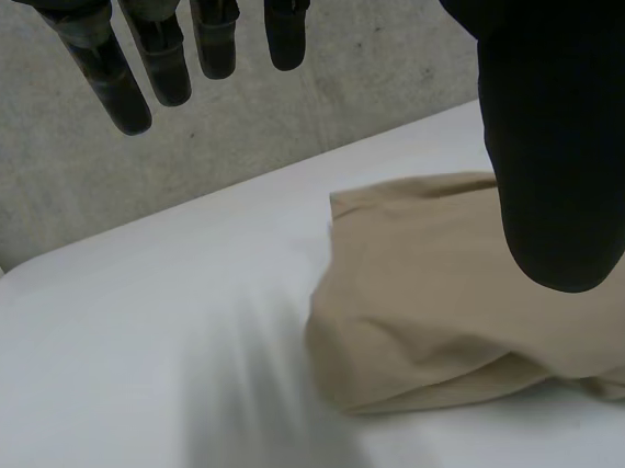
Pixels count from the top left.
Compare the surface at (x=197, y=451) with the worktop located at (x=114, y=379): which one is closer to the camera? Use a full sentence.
Comparing the surface at (x=197, y=451) with the worktop located at (x=114, y=379), the nearer to the camera is the surface at (x=197, y=451).
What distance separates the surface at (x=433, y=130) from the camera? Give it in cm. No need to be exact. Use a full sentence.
The surface at (x=433, y=130) is at a depth of 70 cm.
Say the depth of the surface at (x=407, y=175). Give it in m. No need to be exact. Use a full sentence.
The camera is separated from the surface at (x=407, y=175) by 0.55 m.
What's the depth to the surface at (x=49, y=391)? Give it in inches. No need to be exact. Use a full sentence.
The surface at (x=49, y=391) lies at roughly 15 in from the camera.
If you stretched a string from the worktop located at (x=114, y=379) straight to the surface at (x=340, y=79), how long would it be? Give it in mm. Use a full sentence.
The 3D distance between the worktop located at (x=114, y=379) and the surface at (x=340, y=79) comes to 568 mm.
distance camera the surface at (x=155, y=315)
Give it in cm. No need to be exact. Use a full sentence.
The camera sees the surface at (x=155, y=315) at a depth of 44 cm.
